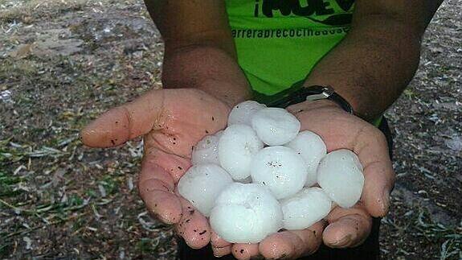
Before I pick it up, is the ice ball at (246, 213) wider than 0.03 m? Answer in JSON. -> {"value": true}
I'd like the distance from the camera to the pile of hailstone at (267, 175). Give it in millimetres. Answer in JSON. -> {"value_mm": 717}
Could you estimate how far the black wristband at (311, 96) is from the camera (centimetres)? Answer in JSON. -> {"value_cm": 77.1}
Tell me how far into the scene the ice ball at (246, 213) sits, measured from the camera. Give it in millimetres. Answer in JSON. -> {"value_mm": 685}
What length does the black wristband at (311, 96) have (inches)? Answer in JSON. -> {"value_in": 2.6}
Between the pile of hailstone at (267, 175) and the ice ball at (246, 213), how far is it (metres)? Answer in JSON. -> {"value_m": 0.045}
